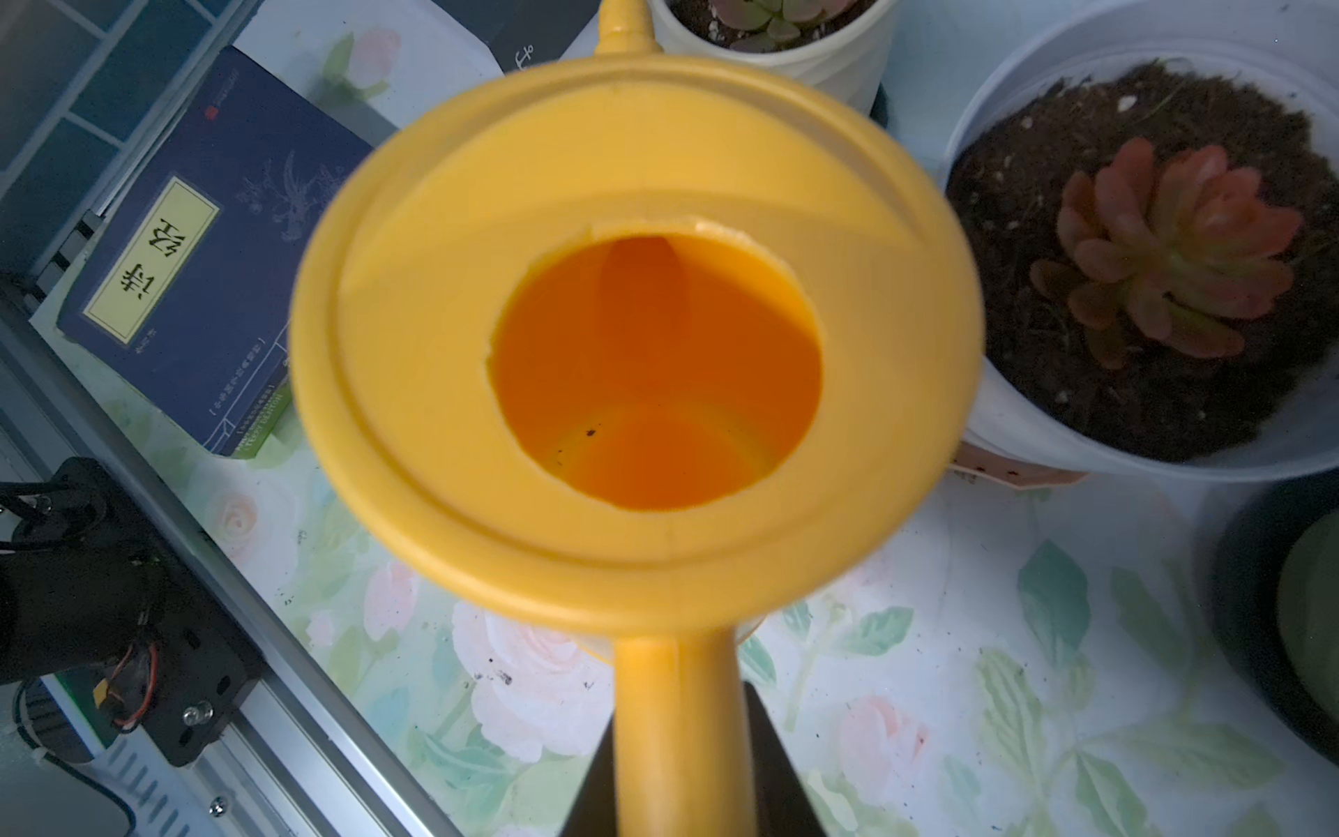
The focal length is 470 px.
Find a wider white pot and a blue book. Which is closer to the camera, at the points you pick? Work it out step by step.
Wider white pot: at (1229, 50), depth: about 14.1 cm
Blue book: at (178, 298), depth: about 27.2 cm
Depths: 14.1 < 27.2
Closer: wider white pot
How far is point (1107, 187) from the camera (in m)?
0.142
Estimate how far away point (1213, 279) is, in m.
0.132
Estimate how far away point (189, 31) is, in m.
0.379
